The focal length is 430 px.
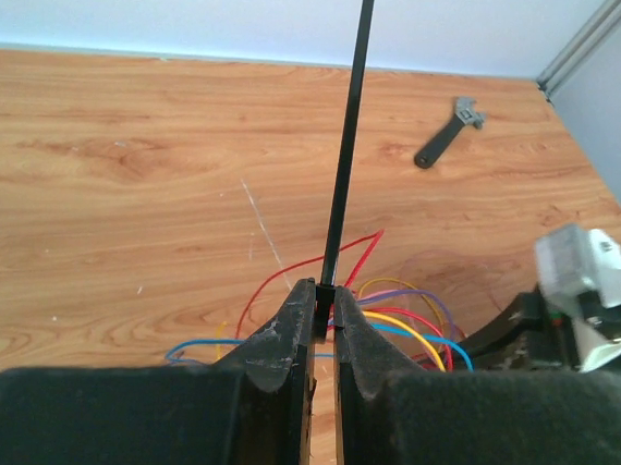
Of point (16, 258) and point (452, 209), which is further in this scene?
point (452, 209)

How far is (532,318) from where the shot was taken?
0.835ft

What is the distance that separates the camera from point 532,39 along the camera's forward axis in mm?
702

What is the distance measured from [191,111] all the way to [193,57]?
99 millimetres

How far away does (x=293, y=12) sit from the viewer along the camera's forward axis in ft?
1.777

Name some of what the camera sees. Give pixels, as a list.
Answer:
- zip tie (349, 138)

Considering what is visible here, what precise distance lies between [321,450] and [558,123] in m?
0.653

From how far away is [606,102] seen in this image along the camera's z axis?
0.697m

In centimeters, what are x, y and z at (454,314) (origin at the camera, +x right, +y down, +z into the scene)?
(15.2, 8.6, 44.0)

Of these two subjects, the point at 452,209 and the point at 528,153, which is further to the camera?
the point at 528,153

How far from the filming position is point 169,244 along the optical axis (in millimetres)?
392

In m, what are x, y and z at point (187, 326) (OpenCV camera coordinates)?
(-0.103, 0.079, 0.358)

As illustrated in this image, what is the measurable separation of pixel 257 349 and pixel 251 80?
50.2 centimetres

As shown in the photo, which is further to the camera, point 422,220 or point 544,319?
point 422,220

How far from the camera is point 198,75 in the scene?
0.516 metres

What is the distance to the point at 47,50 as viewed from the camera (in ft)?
1.547

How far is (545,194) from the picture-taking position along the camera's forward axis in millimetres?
589

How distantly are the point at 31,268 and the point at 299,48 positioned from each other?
42.6cm
